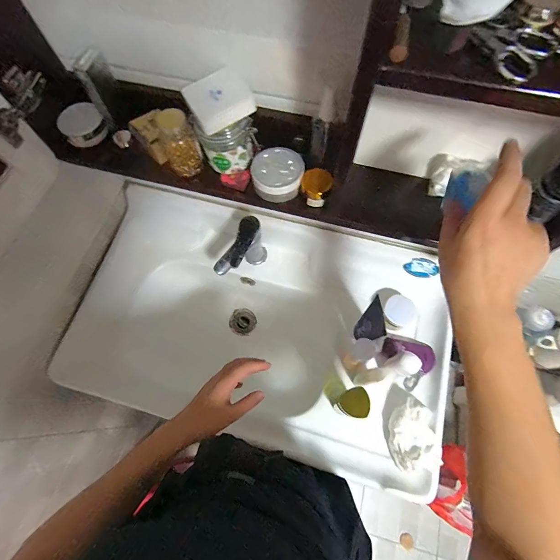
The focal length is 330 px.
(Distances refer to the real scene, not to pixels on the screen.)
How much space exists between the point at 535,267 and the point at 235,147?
1.232ft

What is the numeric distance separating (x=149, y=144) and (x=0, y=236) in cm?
25.7

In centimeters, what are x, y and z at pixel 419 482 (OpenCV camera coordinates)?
(24.9, 36.2, 58.0)

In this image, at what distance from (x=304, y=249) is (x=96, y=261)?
48.5 cm

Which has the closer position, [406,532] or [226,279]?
[226,279]

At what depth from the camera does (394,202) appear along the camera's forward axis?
0.53 meters

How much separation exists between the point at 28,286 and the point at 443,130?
70.3 cm

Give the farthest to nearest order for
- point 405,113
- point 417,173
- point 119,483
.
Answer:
point 417,173 > point 405,113 > point 119,483

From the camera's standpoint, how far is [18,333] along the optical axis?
0.57 metres

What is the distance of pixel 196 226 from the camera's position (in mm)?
799

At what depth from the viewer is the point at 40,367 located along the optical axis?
63.5 centimetres

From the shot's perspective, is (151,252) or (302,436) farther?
(151,252)

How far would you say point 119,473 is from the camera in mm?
385

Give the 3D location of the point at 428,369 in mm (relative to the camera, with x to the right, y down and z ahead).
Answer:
(304, 185, 671)

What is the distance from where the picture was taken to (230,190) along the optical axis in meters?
0.52

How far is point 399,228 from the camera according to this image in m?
0.54

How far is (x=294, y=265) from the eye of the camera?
787 millimetres

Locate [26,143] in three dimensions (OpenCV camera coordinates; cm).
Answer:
(-37.2, -20.1, 47.5)

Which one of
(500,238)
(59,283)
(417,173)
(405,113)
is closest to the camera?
(500,238)

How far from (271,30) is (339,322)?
54.4 centimetres

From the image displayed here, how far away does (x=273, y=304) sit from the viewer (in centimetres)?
80.8

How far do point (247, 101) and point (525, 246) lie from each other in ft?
1.13

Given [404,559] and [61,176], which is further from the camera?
[404,559]
